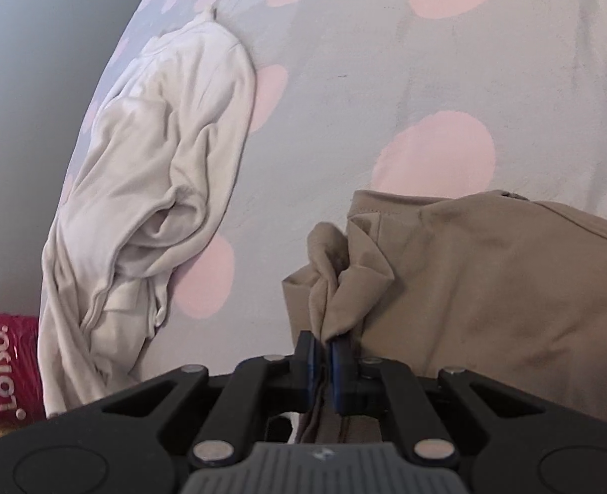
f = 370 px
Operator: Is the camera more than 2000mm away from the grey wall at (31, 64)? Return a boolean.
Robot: false
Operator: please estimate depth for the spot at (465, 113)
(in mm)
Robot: 193mm
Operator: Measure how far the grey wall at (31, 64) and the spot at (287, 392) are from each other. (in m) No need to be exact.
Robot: 1.61m
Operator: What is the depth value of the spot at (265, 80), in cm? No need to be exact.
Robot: 30cm
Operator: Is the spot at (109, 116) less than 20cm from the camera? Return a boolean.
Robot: false
